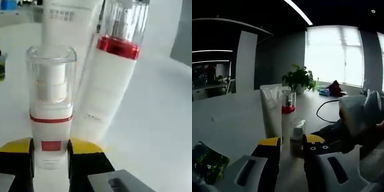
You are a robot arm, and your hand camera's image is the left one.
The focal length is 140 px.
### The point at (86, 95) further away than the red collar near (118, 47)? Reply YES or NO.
YES

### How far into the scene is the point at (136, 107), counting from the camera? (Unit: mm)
283 millimetres

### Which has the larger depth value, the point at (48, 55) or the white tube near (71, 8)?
the white tube near (71, 8)

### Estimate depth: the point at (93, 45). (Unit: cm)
11.8 centimetres

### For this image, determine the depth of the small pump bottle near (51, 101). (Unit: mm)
80 millimetres

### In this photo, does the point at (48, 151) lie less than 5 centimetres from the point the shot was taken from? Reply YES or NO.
NO

